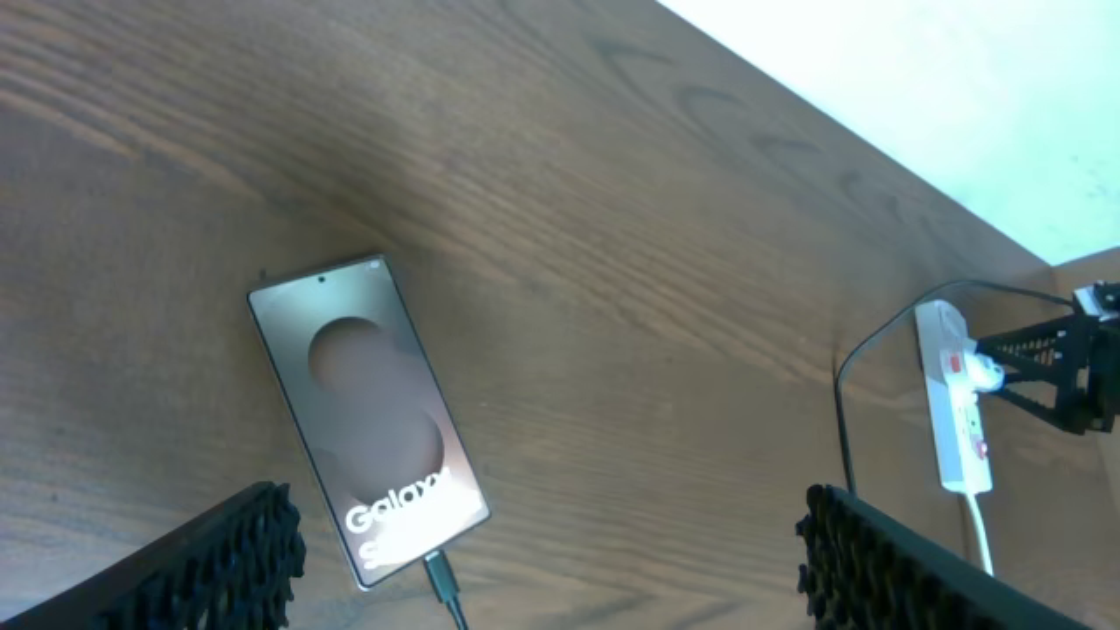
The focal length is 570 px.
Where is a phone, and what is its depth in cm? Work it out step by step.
Pixel: (403, 492)
Edges: (311, 276), (426, 554)
Size in pixels = √((426 - 311)² + (554 - 276)²) = 301 px
Real size ≈ 15.9 cm
Depth = focal length × real size / size in pixels = 570 × 15.9 / 301 = 30.1 cm
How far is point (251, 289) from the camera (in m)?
0.294
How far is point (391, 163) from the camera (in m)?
0.357
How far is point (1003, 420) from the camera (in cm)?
69.7
